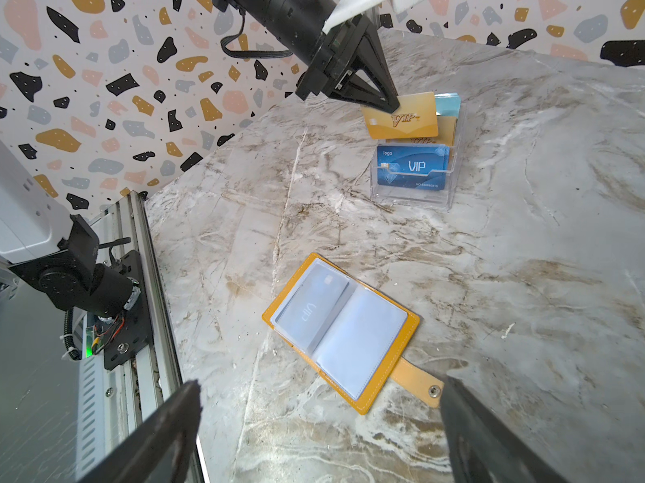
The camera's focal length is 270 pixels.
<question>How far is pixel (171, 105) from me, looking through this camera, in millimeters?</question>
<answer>597 mm</answer>
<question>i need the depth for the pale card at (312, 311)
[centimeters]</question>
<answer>31.6 cm</answer>
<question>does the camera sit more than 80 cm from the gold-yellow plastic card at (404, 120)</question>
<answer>no</answer>
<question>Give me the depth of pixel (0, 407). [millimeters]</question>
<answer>402 mm</answer>
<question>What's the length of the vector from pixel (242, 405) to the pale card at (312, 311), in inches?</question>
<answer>4.7 in</answer>
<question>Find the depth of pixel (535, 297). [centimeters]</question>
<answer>26.2 cm</answer>
